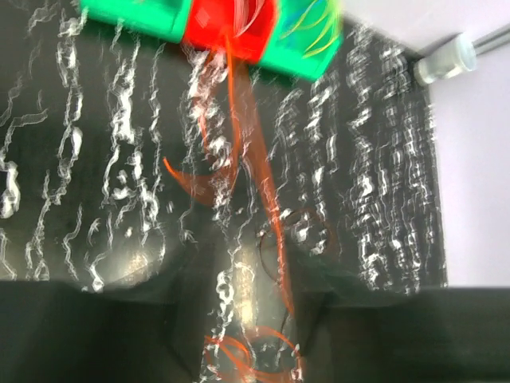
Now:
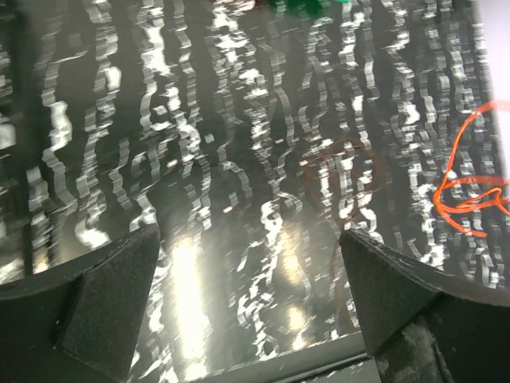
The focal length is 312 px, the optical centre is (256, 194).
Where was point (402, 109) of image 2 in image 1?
[358, 182]
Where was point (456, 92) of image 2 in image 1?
[405, 167]
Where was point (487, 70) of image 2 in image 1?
[435, 147]
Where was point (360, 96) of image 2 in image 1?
[320, 169]
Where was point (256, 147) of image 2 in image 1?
[215, 218]
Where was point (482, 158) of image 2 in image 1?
[425, 229]
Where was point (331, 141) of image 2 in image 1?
[289, 212]
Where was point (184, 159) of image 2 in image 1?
[143, 228]
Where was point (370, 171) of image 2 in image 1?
[322, 242]
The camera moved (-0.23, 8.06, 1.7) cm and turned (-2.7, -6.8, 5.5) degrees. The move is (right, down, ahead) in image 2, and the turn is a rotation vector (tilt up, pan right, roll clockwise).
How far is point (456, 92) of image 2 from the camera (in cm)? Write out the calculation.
Same point in image 1: (405, 167)
Lens distortion: small
Without the rotation = (405, 167) rotated by (2.7, 6.8, -5.5) degrees = (450, 133)
Parallax in y = 133 - 92 = 41 px
Pixels from centre = 133 - 194 = -61 px
Depth = (focal length · move down - pixels from centre · move ahead) / parallax = (312 · 8.06 - (-61) · 1.7) / 41 = (2514.72 - (-103.7)) / 41 = 2618.42 / 41 = 63.9 cm
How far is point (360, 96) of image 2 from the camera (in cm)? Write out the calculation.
Same point in image 1: (320, 169)
Lens distortion: small
Without the rotation = (320, 169) rotated by (2.7, 6.8, -5.5) degrees = (357, 145)
Parallax in y = 145 - 96 = 49 px
Pixels from centre = 145 - 194 = -49 px
Depth = (focal length · move down - pixels from centre · move ahead) / parallax = (312 · 8.06 - (-49) · 1.7) / 49 = (2514.72 - (-83.3)) / 49 = 2598.02 / 49 = 53.0 cm
